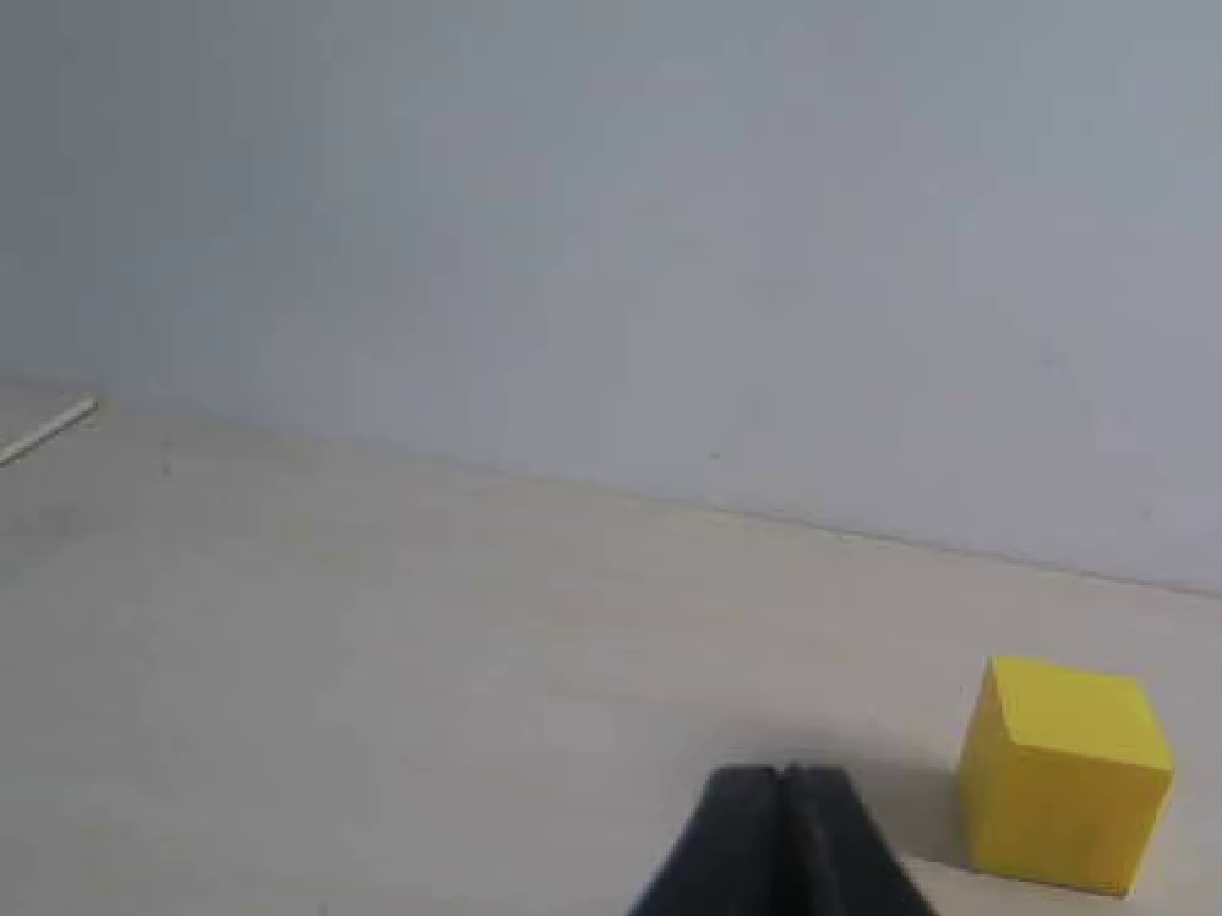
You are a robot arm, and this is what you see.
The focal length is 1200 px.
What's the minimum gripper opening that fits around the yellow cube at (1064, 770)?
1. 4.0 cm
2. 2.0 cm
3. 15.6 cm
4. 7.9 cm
4.
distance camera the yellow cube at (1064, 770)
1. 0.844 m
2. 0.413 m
2.
